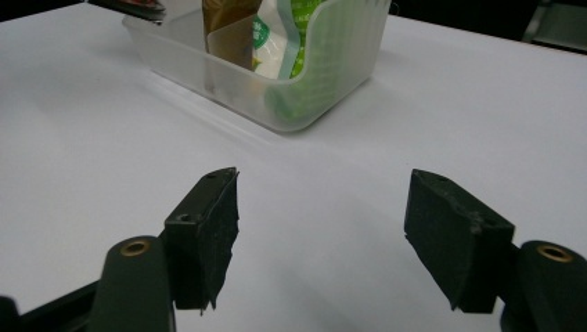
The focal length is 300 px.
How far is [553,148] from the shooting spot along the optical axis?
209 millimetres

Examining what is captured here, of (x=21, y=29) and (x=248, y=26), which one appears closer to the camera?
(x=248, y=26)

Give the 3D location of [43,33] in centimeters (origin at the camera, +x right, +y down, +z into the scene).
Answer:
(-36.0, -19.0, 43.0)

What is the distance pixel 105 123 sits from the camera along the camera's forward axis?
261 mm

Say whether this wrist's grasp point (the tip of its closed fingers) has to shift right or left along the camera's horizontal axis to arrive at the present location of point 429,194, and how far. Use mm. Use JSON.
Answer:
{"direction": "right", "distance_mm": 30}

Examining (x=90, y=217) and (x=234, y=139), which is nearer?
(x=90, y=217)

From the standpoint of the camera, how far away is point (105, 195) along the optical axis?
201mm

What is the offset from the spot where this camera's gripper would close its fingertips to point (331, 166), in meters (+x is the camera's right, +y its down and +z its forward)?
(0.018, -0.006, 0.096)

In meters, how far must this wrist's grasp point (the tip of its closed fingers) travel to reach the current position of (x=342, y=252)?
0.066

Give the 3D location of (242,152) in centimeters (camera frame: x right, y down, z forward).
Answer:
(-3.7, -1.0, 22.3)

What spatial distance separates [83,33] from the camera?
0.421 meters

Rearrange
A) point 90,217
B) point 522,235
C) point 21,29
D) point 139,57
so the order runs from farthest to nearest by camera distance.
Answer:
1. point 21,29
2. point 139,57
3. point 90,217
4. point 522,235

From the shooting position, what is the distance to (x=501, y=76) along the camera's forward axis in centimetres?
28.0

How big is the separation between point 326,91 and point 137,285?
0.634 feet

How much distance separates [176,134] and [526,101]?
0.956 ft

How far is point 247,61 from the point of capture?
0.833 ft

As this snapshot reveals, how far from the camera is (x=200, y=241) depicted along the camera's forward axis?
2.65 inches

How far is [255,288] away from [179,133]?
0.148 m

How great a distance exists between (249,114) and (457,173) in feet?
0.508

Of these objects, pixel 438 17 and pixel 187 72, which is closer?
pixel 187 72

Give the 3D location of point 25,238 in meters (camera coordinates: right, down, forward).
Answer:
(-0.162, 0.044, 0.181)

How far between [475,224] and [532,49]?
352 mm

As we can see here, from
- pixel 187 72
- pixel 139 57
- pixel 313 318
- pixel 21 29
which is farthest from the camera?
pixel 21 29

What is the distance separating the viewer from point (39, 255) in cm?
17.2

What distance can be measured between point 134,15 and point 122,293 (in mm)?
272

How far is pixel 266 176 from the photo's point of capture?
0.672 ft

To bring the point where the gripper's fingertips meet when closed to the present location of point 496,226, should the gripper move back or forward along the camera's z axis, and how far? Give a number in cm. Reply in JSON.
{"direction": "back", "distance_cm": 4.6}
